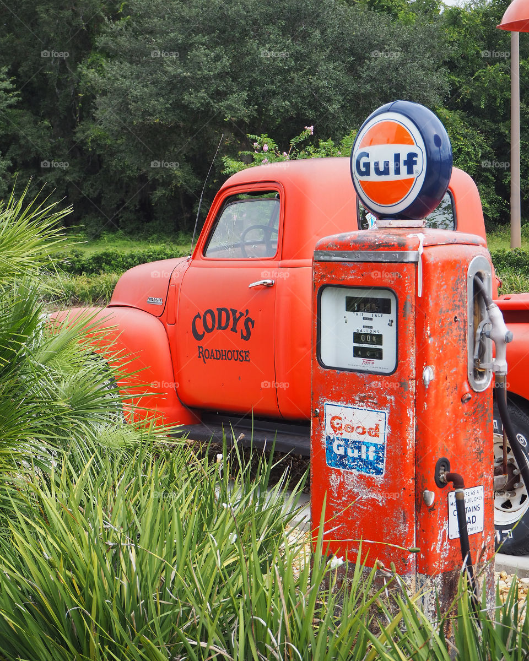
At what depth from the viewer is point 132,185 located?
32.6m

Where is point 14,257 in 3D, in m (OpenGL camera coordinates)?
(-1.17, 0.34, -3.21)

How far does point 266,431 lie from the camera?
4684 millimetres

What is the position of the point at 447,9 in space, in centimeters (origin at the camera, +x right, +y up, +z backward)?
(857, 1502, -3189)

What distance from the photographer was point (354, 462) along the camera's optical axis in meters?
2.76

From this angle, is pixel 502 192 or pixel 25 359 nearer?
pixel 25 359

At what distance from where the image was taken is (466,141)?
89.5 ft

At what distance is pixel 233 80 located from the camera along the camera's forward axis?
81.3 feet

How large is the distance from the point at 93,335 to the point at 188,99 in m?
21.2

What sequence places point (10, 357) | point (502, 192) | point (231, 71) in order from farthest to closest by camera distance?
point (502, 192), point (231, 71), point (10, 357)

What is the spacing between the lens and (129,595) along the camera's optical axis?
2.16 m

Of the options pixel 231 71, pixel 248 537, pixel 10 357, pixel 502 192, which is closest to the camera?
pixel 248 537

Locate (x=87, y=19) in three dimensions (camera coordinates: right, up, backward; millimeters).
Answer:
(-8031, 14146, -31000)

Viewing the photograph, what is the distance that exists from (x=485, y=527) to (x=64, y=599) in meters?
1.72

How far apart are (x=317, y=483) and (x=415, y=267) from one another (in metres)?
1.03

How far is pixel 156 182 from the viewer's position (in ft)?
103

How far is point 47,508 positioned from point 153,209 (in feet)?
104

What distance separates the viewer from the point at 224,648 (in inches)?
80.0

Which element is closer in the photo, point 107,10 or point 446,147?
point 446,147

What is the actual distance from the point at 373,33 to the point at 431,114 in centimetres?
2488

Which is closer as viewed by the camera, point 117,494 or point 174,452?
point 117,494

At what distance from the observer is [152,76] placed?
2512cm

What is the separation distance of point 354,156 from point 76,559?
189 cm
